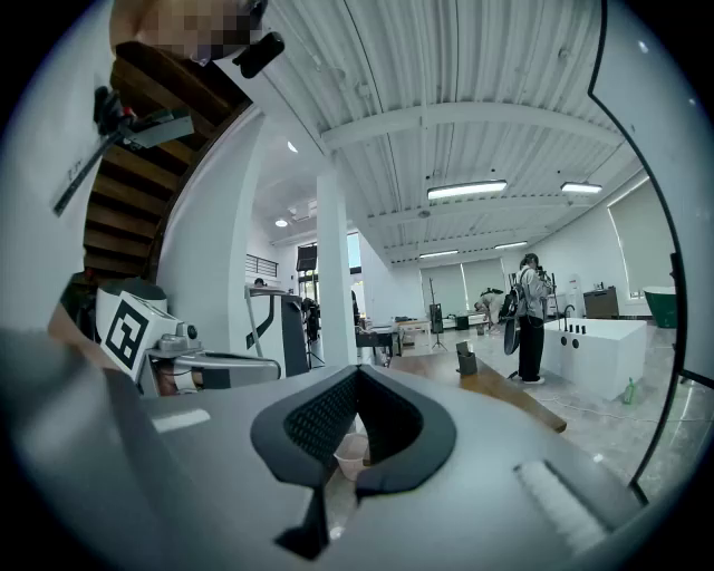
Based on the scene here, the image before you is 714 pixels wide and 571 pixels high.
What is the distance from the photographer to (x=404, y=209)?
2.887 metres

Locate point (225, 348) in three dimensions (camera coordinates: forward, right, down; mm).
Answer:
(628, -612, 299)

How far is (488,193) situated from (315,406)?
3.544m

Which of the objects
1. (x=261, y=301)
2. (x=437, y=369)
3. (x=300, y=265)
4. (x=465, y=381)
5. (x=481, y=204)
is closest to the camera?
(x=465, y=381)

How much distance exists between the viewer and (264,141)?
879mm

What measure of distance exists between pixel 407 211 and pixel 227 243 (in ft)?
9.591

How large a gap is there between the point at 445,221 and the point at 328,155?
2.852 m

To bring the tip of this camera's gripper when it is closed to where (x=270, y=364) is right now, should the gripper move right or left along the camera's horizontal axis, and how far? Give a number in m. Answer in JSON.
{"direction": "left", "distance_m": 0.081}

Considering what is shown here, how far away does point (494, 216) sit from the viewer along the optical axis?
3036 millimetres

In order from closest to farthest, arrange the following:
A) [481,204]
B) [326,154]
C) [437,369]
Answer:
[437,369], [326,154], [481,204]

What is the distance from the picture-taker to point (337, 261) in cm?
142.5

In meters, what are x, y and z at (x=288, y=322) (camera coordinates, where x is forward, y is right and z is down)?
(1.301, -0.579, 0.322)

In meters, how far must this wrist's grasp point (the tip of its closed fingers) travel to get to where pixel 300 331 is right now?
1.452

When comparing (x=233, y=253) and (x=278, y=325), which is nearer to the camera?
(x=233, y=253)

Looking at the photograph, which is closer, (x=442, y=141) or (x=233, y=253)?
(x=233, y=253)

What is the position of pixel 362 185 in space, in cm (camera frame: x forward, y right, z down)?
(225.2, 4.2, -142.6)

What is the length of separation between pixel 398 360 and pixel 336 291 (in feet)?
2.388

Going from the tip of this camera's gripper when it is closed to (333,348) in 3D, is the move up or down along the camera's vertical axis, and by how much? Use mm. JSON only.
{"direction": "down", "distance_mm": 486}

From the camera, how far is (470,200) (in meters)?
2.522

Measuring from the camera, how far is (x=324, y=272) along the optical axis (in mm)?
1447

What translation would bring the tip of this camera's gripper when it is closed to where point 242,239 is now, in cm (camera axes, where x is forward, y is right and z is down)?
(64.8, -59.3, -28.2)

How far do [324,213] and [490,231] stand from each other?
448.5 centimetres

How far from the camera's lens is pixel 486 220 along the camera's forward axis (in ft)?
10.518

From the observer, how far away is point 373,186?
228.5cm

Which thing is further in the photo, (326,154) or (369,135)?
(326,154)

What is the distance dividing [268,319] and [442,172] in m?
2.689

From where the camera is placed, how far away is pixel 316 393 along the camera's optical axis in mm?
69
